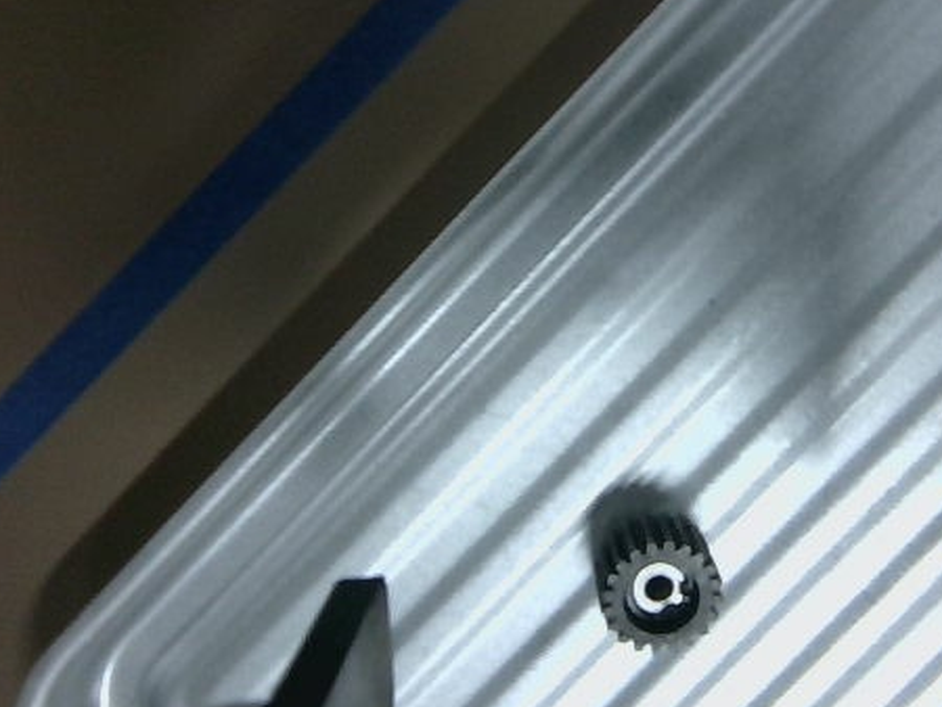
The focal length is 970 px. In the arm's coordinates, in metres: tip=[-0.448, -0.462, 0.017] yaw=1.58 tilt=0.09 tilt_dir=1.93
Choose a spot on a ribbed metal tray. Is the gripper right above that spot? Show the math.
Ribbed metal tray: at (938, 162)
Going straight down, the gripper lands at: (671, 574)
Gap right in the picture ≈ 0.051 m
Gap up in the picture ≈ 0.070 m
Picture right, in the arm's axes = (cos(yaw), sin(yaw)) = (cos(1.58), sin(1.58)) = (-0.009, 1.000)
Picture up, in the arm's axes = (-sin(yaw), cos(yaw)) = (-1.000, -0.009)
Move = gap right × picture right + gap up × picture up = 0.051 × (-0.009, 1.000) + 0.070 × (-1.000, -0.009) = (-0.070, 0.050) m
New position = tip + move = (-0.448, -0.462) + (-0.070, 0.050) = (-0.518, -0.412) m
Distance to move = √((-0.070)² + 0.050²) = 0.086 m
Lined up (within 0.02 m)? 0.086 ≥ 0.02, so no
